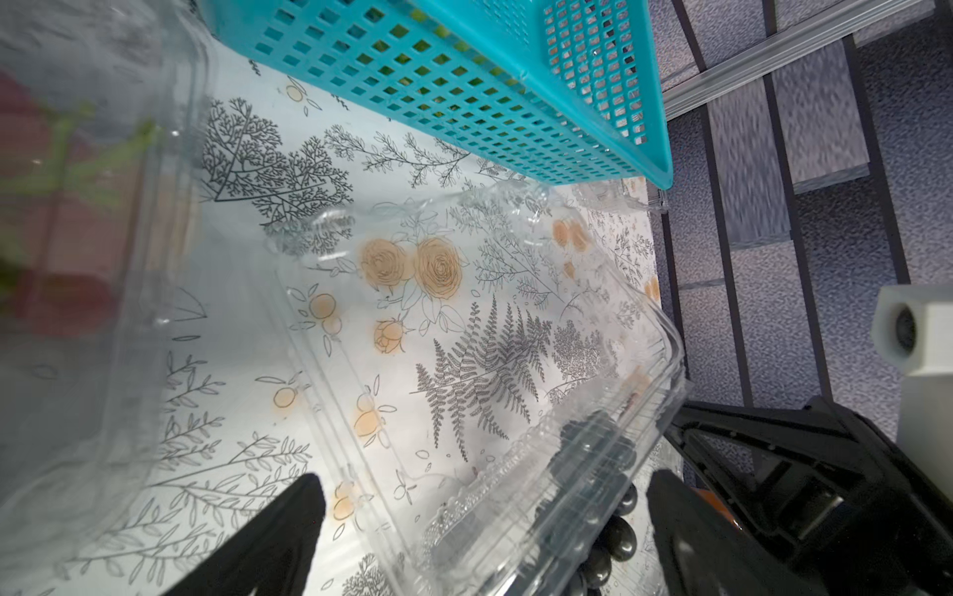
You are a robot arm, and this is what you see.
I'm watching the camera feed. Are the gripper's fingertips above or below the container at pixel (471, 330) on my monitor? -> The gripper's fingertips appear below the container at pixel (471, 330) in the image.
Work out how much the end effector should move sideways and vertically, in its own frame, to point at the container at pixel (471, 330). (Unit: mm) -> Move 7 millimeters left and 41 millimeters down.
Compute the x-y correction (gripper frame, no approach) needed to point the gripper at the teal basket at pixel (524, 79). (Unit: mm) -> Go 17 millimeters right and 100 millimeters up.
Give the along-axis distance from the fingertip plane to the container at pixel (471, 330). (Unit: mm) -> That'd be 142 millimeters.
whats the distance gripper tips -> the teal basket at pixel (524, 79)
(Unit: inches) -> approx 5.4 inches
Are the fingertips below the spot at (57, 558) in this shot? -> No.
